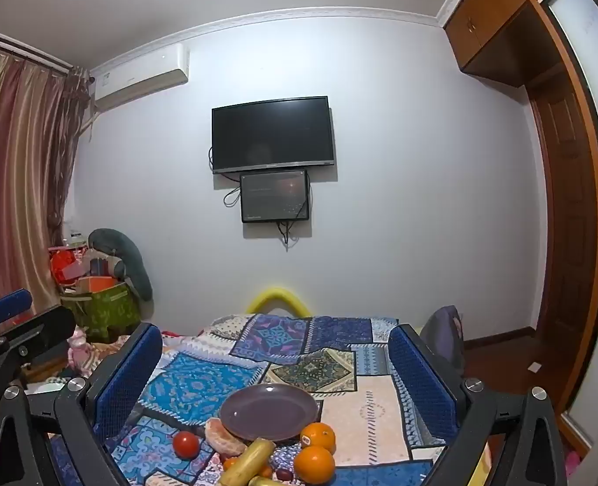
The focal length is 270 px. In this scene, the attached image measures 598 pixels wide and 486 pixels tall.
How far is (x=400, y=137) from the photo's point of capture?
1528mm

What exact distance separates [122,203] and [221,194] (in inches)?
31.55

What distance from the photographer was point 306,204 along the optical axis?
1521 millimetres

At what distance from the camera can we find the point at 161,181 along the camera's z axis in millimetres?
1637

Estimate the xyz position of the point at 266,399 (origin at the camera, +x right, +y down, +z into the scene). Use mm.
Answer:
(-64, 339, 514)

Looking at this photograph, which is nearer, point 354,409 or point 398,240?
point 354,409

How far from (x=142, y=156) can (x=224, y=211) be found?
78.1cm

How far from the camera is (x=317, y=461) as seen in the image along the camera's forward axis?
0.29 metres

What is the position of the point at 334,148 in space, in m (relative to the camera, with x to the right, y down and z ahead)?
(0.220, -0.564, 1.554)

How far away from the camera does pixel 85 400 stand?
0.06 metres

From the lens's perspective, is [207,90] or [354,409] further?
[207,90]

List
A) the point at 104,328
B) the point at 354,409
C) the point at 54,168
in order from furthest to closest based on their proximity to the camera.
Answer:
the point at 54,168 → the point at 104,328 → the point at 354,409

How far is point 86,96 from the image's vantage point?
154.9 centimetres

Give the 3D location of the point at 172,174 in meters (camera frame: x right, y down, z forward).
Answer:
(-0.836, -0.465, 1.630)

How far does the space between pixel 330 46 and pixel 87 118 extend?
2.07 metres

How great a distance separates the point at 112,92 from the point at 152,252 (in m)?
1.31

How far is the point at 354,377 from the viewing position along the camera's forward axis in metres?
0.61

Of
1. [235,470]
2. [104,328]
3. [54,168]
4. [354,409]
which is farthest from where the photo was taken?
[54,168]

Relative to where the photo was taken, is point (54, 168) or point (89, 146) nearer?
point (54, 168)

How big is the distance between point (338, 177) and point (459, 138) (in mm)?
924

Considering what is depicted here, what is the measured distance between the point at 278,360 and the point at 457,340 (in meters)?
1.23

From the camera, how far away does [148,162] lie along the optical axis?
5.355ft

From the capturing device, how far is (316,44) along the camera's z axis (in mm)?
1500
